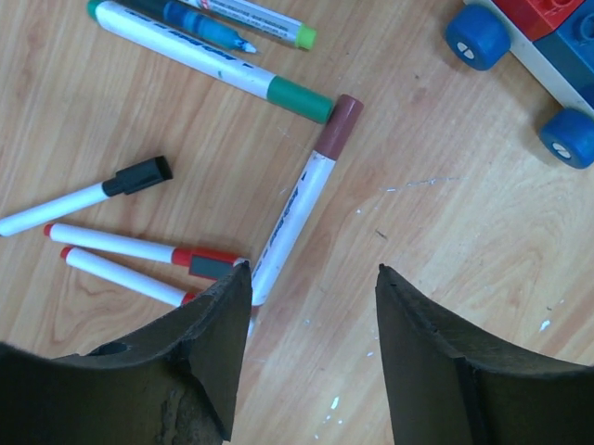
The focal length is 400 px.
Q: How much more distant than the spot at (531, 396) is the spot at (544, 66)? Use cm. Return JSON.
A: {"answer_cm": 11.7}
Q: How much more distant than the spot at (414, 314) is the spot at (351, 101)? Use cm. Return JSON.
A: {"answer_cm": 9.2}
Q: What's the distance to the spot at (480, 267) from the camera position? Use cm. Return JSON.
A: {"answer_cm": 20.7}
Q: How far does the spot at (402, 117) lie from the point of view of this shot? Use cm. Return JSON.
A: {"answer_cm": 19.5}
